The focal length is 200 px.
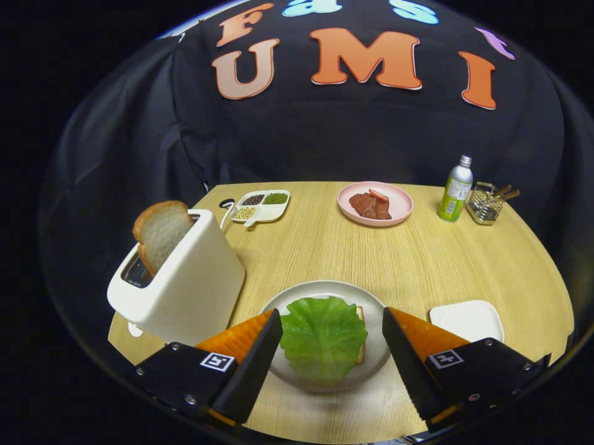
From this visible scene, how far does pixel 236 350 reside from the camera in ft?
0.277

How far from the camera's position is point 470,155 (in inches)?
20.46

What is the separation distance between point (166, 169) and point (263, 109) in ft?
1.774

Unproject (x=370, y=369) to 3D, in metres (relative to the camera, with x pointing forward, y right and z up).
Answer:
(0.188, 0.087, -0.226)

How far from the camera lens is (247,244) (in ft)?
1.527

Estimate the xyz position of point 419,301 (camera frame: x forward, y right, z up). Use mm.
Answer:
(273, 202, -156)

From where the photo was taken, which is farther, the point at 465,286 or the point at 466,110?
the point at 466,110

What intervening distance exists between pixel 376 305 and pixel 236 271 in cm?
24.3

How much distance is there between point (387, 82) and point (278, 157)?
550 millimetres

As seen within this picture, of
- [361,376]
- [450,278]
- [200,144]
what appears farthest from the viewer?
[200,144]

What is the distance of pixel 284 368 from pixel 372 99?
82.3 centimetres

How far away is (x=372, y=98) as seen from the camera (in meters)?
0.531

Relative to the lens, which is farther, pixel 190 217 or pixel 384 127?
pixel 384 127

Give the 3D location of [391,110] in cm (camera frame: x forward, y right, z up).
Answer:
(53.8, 30.1, 45.1)

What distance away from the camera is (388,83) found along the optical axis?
0.466 meters

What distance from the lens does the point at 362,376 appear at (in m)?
0.181

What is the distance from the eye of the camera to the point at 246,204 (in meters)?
0.601

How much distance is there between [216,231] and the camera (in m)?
0.289

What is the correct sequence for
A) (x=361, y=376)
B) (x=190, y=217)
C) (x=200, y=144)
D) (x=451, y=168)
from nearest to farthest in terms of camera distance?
(x=361, y=376) → (x=190, y=217) → (x=451, y=168) → (x=200, y=144)

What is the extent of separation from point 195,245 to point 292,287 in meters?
0.165

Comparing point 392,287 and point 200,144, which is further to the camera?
point 200,144

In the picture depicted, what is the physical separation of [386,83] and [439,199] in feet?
1.620

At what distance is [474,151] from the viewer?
0.501 meters
